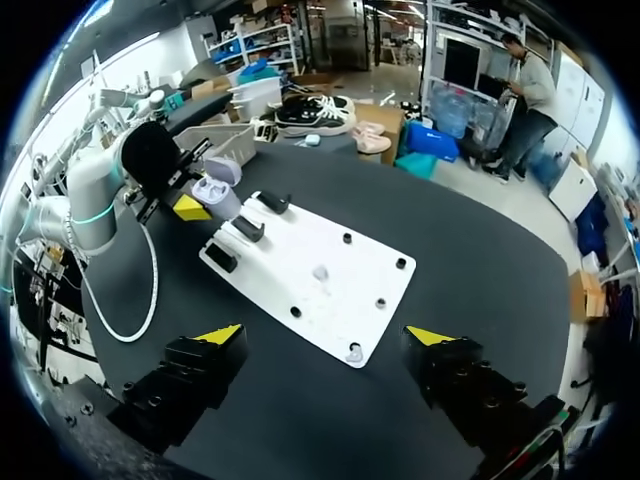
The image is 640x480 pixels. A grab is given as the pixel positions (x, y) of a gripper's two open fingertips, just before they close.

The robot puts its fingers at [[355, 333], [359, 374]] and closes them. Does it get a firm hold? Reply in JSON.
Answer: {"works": true}

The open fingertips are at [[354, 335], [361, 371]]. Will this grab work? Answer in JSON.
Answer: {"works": true}

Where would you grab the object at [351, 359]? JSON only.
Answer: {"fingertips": [[342, 346], [367, 364]]}

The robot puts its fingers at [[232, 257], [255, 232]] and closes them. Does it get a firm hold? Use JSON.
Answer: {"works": false, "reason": "finger_hits_object"}

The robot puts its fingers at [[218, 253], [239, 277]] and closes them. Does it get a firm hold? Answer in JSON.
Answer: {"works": false, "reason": "finger_hits_object"}

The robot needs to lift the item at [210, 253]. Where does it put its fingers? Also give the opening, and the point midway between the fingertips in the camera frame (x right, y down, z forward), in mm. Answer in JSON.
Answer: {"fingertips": [[215, 272], [232, 250]], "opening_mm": 42, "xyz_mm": [-148, 15, 287]}

